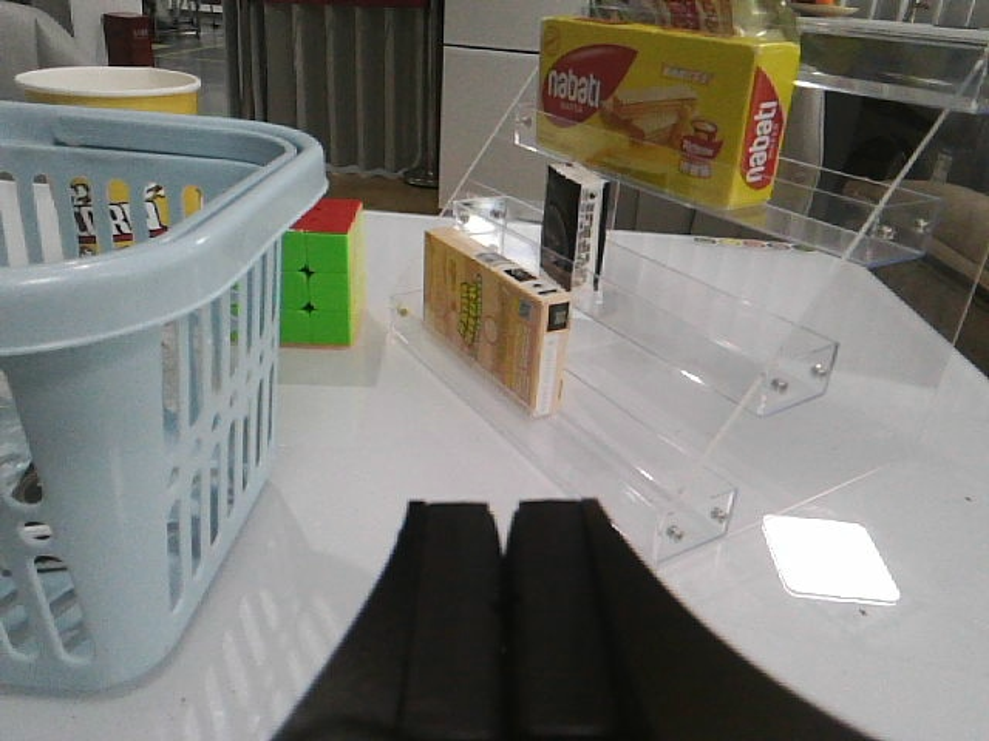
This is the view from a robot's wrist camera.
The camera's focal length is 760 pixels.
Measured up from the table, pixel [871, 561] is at 0.0 cm.
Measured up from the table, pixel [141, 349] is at 15.5 cm.
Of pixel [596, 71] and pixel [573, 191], pixel [573, 191] is lower.
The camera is 26.2 cm above the table.
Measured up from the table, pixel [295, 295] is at 4.2 cm.
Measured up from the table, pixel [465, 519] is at 19.4 cm.
